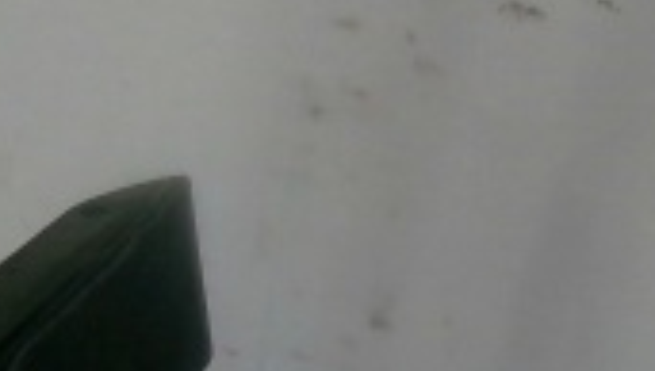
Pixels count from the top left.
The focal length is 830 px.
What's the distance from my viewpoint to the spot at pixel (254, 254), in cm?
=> 30.6 cm.
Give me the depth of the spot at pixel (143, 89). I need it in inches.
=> 12.3 in.
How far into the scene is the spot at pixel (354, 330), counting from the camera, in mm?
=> 296 mm.
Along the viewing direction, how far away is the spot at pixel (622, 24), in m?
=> 0.251 m.
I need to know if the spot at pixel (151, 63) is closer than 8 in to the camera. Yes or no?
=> No.
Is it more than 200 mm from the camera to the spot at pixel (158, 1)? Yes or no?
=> Yes.
